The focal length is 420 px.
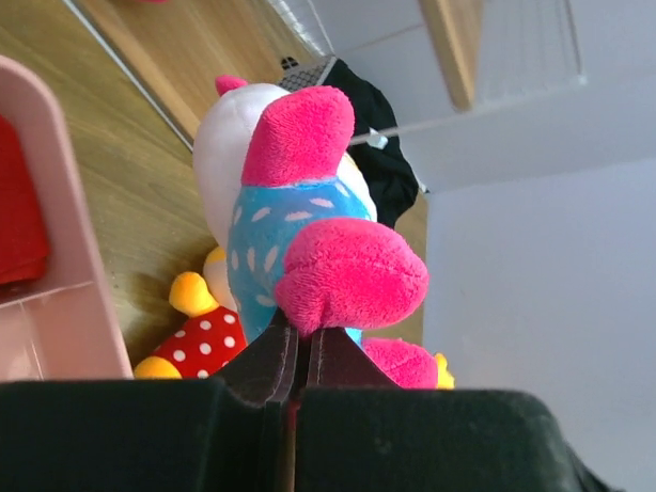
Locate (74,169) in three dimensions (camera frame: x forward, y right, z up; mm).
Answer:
(225, -137, 42)

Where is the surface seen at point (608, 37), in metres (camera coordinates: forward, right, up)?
(0.573, 0.386, 0.287)

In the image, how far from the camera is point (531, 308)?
0.845 metres

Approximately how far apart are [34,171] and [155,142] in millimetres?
146

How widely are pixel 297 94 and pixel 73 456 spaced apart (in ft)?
0.410

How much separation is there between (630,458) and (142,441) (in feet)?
2.975

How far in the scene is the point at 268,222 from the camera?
5.14 inches

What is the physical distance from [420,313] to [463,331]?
10.1 cm

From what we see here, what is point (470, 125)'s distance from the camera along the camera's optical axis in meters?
0.785

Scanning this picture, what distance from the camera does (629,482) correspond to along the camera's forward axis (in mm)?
679

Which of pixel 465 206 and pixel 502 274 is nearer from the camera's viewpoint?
pixel 502 274

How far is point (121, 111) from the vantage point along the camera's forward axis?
0.343 meters

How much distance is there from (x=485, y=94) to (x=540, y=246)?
36.1 centimetres

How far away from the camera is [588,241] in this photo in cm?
83.3

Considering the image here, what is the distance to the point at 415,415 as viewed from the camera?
3.2 centimetres

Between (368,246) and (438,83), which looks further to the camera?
(438,83)

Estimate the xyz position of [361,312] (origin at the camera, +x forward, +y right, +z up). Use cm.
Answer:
(10.8, 0.9, -1.7)

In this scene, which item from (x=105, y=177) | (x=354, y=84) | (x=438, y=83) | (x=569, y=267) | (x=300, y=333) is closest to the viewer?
(x=300, y=333)

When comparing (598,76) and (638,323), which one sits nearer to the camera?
(598,76)

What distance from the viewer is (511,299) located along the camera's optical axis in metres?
0.872

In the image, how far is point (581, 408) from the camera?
746mm

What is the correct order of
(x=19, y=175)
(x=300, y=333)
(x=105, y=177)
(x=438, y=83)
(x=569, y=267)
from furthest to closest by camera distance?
(x=569, y=267) → (x=438, y=83) → (x=105, y=177) → (x=19, y=175) → (x=300, y=333)

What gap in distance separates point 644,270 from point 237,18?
81.1 cm
